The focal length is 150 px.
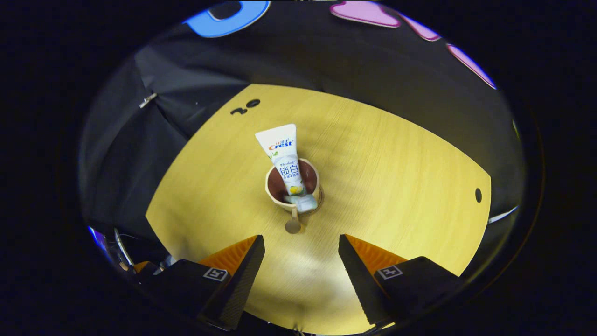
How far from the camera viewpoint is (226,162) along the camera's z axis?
0.378 meters

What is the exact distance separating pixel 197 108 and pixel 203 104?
0.167 ft

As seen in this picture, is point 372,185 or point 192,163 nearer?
point 372,185

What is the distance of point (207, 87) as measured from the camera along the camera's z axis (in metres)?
0.489

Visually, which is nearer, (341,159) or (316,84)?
(341,159)

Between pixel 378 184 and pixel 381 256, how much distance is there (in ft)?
0.771

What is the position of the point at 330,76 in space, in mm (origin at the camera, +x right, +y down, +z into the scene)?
(86, -295, 324)

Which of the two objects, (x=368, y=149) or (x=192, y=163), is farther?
(x=192, y=163)

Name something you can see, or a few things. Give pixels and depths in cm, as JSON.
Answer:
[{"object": "white toothpaste tube", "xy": [283, 150], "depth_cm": 18.3}, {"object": "tan cup", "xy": [270, 186], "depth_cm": 21.8}]

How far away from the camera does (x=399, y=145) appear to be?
0.321 metres

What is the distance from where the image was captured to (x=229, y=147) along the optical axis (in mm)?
400

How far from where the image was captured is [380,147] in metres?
0.327

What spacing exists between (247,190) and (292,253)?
18.6 cm

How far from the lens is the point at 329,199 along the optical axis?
295 millimetres

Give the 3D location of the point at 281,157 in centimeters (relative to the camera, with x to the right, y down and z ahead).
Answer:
(-2.1, -2.1, 18.5)

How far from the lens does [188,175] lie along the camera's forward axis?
15.38 inches

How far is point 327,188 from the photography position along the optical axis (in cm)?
30.6

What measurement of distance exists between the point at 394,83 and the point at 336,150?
24.4 cm
